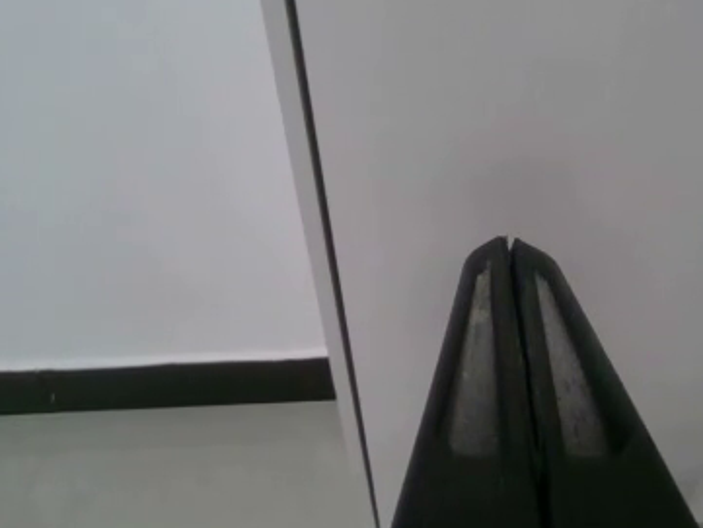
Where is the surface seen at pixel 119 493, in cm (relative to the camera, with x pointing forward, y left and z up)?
(69.7, 23.4, -23.7)

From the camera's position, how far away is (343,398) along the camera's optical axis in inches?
13.87

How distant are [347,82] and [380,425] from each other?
8.20 inches

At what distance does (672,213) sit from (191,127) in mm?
401

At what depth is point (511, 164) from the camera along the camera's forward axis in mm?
264

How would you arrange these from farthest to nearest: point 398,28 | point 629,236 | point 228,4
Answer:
point 228,4 → point 629,236 → point 398,28

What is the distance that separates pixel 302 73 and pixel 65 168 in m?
0.413

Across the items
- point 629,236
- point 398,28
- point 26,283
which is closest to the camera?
point 398,28

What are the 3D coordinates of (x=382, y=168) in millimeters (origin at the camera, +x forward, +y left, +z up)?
(266, -14, 39)

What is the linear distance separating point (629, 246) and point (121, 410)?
25.19 inches

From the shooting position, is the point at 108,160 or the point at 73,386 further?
the point at 73,386

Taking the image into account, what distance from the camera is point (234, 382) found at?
0.731 m

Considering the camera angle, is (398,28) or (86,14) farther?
(86,14)

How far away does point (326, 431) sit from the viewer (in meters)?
0.716

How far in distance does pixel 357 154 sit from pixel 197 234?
38.8 cm

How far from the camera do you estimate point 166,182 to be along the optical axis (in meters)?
0.591

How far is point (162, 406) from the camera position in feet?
2.489

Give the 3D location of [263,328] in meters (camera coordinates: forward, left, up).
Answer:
(0.690, 0.088, -0.067)

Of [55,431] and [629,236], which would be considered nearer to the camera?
[629,236]

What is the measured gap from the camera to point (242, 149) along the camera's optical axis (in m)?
0.564

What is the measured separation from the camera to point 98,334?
0.711m

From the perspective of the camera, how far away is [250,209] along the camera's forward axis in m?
0.600

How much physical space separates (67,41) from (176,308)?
265mm
